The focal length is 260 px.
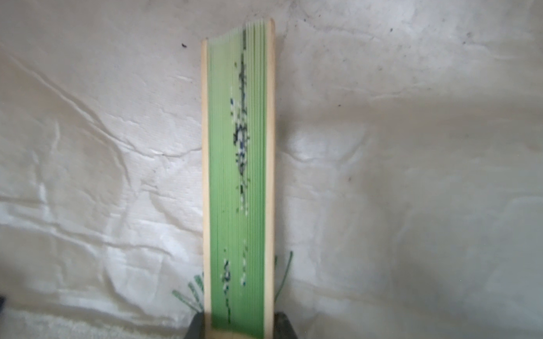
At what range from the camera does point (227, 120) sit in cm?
9.3

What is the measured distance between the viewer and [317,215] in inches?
4.48

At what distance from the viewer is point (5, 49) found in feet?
0.325

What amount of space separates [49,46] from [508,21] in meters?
0.196

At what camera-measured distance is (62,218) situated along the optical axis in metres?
0.091

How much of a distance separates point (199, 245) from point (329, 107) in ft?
0.249

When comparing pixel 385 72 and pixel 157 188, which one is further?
pixel 385 72

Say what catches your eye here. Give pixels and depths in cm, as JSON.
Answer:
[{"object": "closed green folding fan", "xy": [238, 172], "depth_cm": 9.1}]

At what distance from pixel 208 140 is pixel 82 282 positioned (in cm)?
7.0

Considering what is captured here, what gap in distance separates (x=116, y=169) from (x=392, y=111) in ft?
0.384

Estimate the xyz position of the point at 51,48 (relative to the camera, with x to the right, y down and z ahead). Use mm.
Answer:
(-91, -46, 102)

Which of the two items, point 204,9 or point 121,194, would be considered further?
point 204,9

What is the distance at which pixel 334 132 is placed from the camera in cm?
11.6

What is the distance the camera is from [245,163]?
3.60 inches

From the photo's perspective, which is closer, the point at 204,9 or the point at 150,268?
the point at 150,268

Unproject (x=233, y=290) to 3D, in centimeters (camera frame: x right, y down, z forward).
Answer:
(-1.3, 3.9, 8.8)

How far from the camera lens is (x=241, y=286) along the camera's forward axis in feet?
0.288

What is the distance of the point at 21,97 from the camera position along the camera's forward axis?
0.313ft
